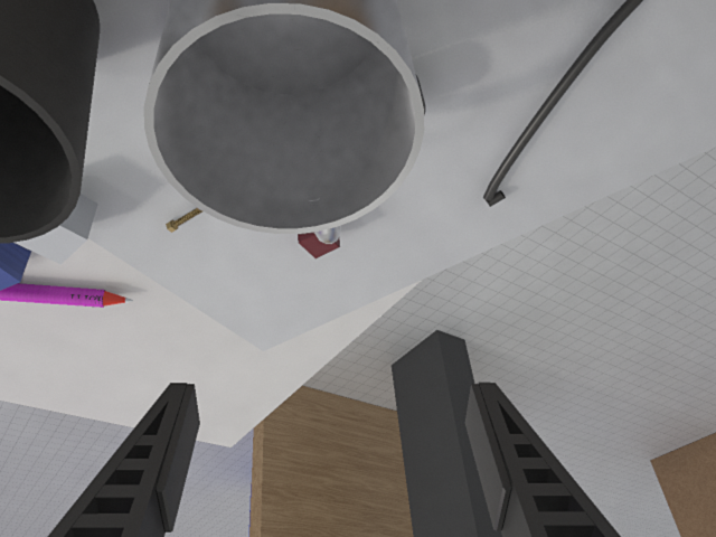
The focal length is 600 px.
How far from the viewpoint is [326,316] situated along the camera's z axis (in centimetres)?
43.7

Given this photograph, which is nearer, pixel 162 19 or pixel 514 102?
pixel 162 19

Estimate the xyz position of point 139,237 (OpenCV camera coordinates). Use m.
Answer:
(-0.133, -0.019, 0.361)

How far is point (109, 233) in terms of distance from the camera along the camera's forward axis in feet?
1.17

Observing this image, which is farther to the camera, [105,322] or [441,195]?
[105,322]

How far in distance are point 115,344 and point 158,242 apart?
0.12m

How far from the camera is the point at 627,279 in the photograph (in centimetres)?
194.7

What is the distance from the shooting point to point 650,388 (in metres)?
2.54

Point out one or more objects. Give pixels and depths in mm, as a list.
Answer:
- cube [65,234]: 315 mm
- marker [30,293]: 378 mm
- bolt [182,219]: 346 mm
- mug [284,110]: 281 mm

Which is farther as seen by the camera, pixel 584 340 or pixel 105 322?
pixel 584 340

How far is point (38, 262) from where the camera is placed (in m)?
0.37

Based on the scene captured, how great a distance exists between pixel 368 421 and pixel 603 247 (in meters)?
1.12

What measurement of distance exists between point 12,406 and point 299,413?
1112 mm

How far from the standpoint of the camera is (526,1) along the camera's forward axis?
0.27 metres

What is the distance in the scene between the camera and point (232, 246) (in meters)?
0.37

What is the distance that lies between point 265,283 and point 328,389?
200.0cm

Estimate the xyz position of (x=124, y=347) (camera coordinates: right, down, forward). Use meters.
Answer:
(-0.176, 0.060, 0.448)

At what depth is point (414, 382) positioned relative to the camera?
208.7cm
